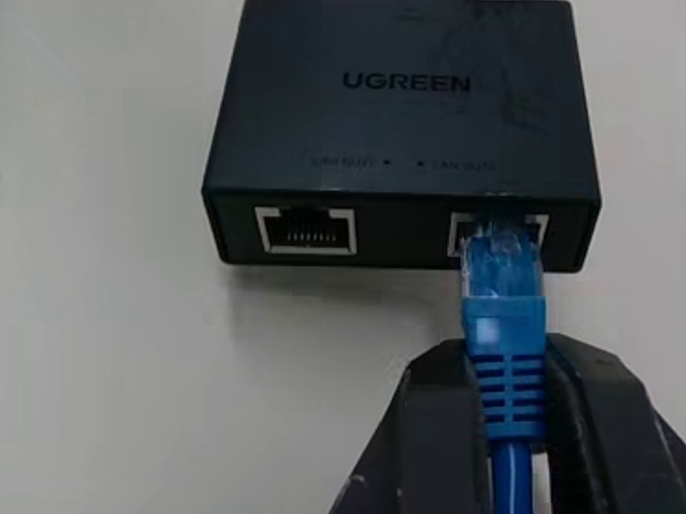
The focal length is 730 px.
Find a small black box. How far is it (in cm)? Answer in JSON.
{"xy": [404, 130], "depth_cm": 10.7}
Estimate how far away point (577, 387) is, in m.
0.078
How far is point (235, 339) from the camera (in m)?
0.119
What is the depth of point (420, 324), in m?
0.129
